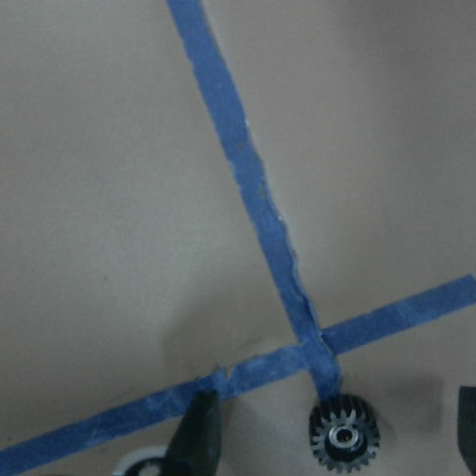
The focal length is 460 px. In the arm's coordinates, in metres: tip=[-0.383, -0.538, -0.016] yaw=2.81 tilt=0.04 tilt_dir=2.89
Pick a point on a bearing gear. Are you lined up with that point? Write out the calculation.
Bearing gear: at (343, 428)
Going straight down, the gripper lands at: (336, 404)
Error right in the image ≈ 0.000 m
Error up in the image ≈ -0.001 m
Image right, in the arm's axes = (cos(yaw), sin(yaw)) = (cos(2.81), sin(2.81)) = (-0.946, 0.326)
Image up, in the arm's axes = (-sin(yaw), cos(yaw)) = (-0.326, -0.946)
Move = error right * image right + error up * image up = 0.000 * (-0.946, 0.326) + (-0.001) * (-0.326, -0.946) = (0.000, 0.001) m
New position = tip + move = (-0.383, -0.538) + (0.000, 0.001) = (-0.383, -0.537) m
Length of the move = sqrt(0.000^2 + 0.001^2) = 0.001 m
Lined up (within 0.02 m)? 0.001 < 0.02, so yes
